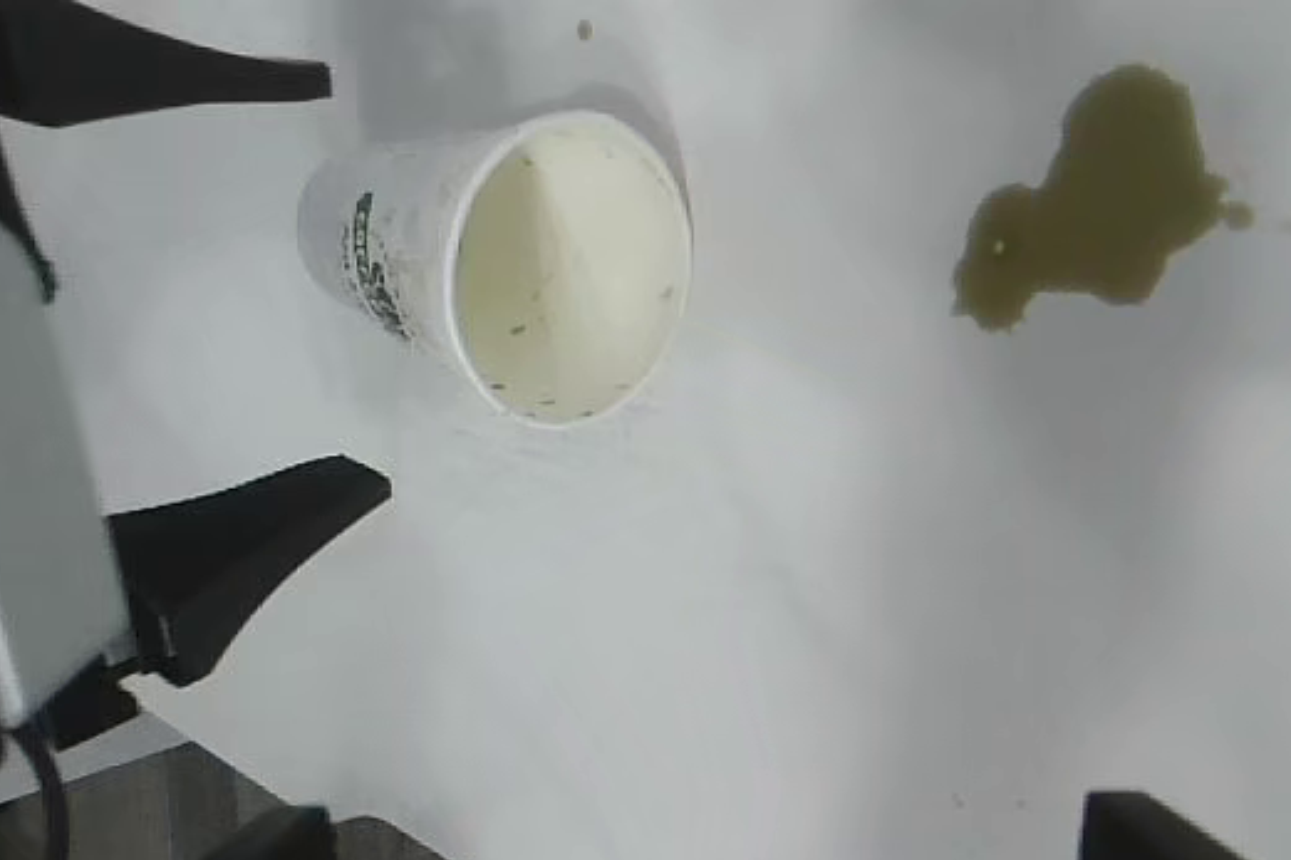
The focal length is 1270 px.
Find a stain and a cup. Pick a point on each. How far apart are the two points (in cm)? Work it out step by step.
Stain: at (1128, 197), depth: about 29.2 cm
Cup: at (521, 249), depth: about 41.4 cm
Difference in the image plane: about 15.5 cm
Depth difference = 41.4 - 29.2 = 12.2 cm
Straight-line distance = sqrt(difference in the image plane^2 + depth difference^2) = sqrt(15.5^2 + 12.2^2) = 19.7 cm
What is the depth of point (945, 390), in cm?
33.3
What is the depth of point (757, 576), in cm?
38.5
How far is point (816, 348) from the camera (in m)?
0.356
